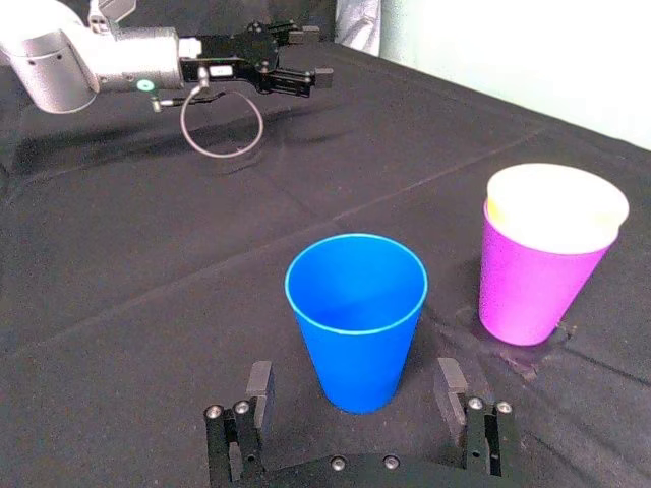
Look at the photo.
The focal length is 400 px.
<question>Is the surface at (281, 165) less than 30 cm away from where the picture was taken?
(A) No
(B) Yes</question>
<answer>(A) No</answer>
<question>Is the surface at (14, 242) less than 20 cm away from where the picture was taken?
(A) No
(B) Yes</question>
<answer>(A) No</answer>
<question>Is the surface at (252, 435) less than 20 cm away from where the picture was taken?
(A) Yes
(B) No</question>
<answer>(A) Yes</answer>
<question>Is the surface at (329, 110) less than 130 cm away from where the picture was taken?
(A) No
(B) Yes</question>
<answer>(B) Yes</answer>
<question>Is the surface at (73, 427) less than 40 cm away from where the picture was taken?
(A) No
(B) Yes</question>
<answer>(B) Yes</answer>
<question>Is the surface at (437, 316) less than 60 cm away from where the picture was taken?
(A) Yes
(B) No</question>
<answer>(A) Yes</answer>
